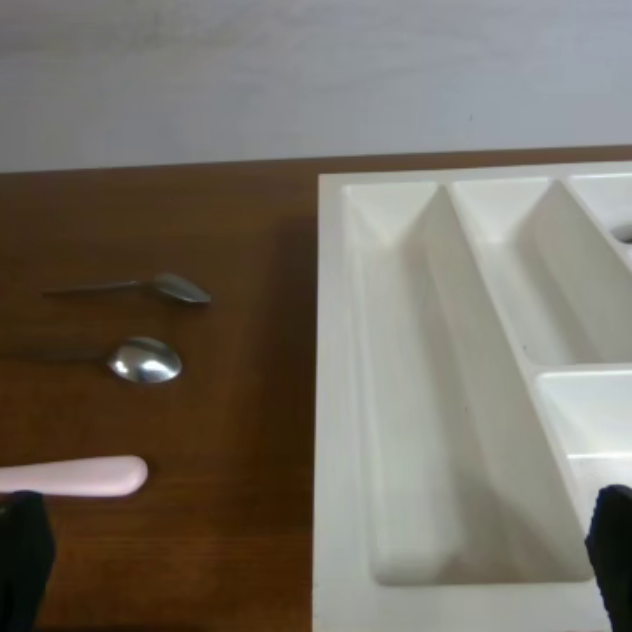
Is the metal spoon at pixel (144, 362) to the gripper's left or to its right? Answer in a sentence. To reach the metal spoon at pixel (144, 362), the hand has to go left.
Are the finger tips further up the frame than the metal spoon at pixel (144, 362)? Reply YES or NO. NO.
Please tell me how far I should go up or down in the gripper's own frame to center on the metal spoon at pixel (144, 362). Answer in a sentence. For the arm to point straight at the metal spoon at pixel (144, 362), its up/down shift in the end effector's frame is 3.7 inches down.
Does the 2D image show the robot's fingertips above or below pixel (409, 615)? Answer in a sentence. In the 2D image, the robot's fingertips are above pixel (409, 615).
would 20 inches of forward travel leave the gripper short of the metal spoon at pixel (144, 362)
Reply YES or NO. NO
